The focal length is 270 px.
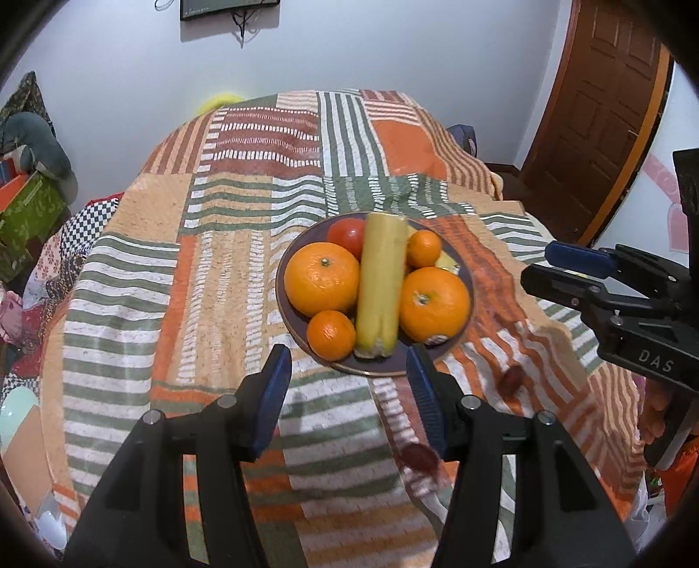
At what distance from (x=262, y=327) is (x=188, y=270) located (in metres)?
0.118

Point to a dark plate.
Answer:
(464,274)

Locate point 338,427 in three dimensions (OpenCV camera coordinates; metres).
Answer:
(-0.009, 0.105, 0.174)

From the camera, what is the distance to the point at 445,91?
1166 millimetres

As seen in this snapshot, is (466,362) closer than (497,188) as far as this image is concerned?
Yes

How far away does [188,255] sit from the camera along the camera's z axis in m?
0.268

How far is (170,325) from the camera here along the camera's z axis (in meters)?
0.214

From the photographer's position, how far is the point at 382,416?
7.07 inches

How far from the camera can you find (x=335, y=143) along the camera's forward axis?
0.413 meters

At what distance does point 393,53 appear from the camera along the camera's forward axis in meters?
0.930

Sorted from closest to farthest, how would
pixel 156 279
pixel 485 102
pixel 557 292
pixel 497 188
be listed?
pixel 557 292 < pixel 156 279 < pixel 497 188 < pixel 485 102

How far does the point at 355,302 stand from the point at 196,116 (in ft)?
3.949

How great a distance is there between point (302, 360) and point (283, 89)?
1204 mm

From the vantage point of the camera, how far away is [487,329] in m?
0.234

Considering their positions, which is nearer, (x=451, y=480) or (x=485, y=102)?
(x=451, y=480)

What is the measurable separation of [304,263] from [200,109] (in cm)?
115.9

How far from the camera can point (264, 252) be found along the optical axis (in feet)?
0.945

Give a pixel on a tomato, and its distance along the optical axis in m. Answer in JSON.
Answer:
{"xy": [347, 233], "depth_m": 0.246}

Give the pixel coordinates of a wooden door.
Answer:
(612, 110)

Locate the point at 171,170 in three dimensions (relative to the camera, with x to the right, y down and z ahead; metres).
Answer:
(-0.265, -0.165, 0.307)
